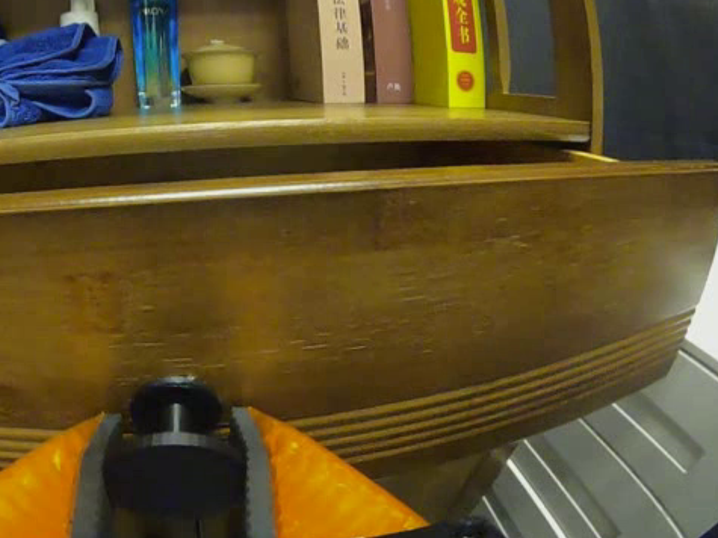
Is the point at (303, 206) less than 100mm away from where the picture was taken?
No

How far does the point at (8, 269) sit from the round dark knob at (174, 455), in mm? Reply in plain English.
From the round dark knob at (174, 455) to the point at (8, 269) it is 80mm.

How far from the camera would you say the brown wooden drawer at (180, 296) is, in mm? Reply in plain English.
The distance from the camera to the brown wooden drawer at (180, 296) is 141mm.

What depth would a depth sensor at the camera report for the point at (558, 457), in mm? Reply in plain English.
From where the picture was taken, the point at (558, 457) is about 458mm away.

